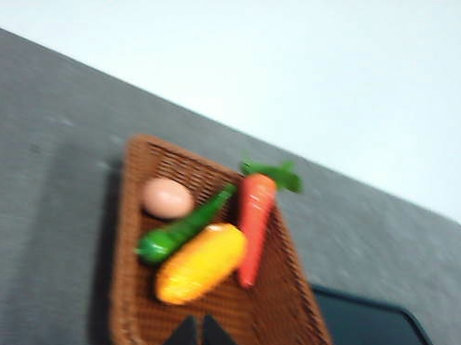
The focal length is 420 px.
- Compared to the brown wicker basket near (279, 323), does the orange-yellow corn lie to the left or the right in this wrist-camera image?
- left
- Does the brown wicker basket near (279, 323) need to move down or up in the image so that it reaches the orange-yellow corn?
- up
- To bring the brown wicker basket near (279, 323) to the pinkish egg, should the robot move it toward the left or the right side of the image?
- left
